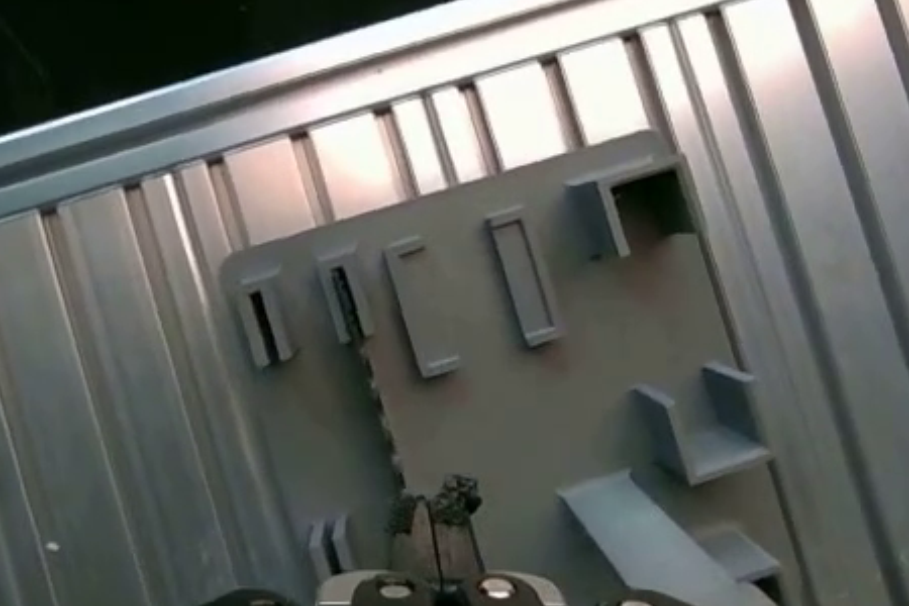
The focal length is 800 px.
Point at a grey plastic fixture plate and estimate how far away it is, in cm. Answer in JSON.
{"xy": [538, 407], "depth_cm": 35.1}
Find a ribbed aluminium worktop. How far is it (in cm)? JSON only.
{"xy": [33, 364], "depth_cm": 35.7}
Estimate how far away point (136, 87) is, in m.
1.186
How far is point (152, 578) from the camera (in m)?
0.353
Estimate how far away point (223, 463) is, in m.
0.355
